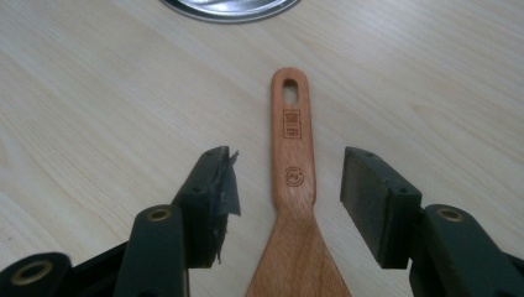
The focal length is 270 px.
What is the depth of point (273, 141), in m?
0.16
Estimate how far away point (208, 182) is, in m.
0.07
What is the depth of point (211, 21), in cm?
20.8
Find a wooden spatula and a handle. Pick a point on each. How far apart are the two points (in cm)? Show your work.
Wooden spatula: at (297, 271), depth ≈ 13.8 cm
Handle: at (292, 145), depth ≈ 16.2 cm
Offset in the image plane ≈ 6.5 cm
Depth offset = 16.2 - 13.8 = 2.4 cm
Distance = √(offset in the image plane² + depth offset²) = √(6.5² + 2.4²) = 6.9 cm
